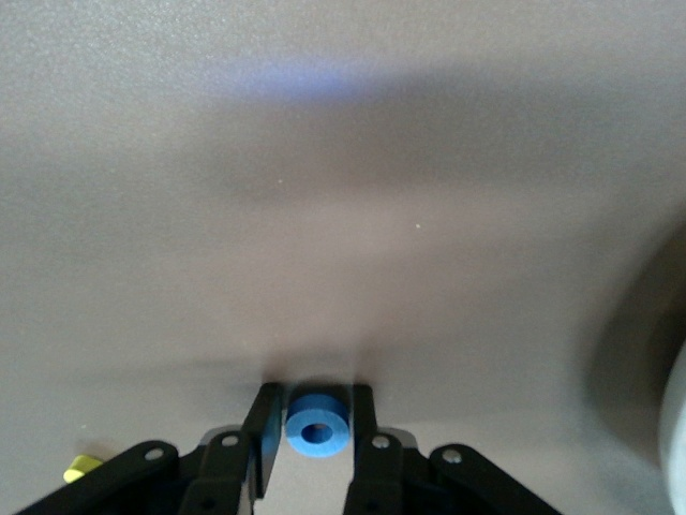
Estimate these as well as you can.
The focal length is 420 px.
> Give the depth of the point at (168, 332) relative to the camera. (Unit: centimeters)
15cm
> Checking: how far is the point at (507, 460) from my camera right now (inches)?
7in
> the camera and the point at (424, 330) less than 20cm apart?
yep
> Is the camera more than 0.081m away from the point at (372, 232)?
yep
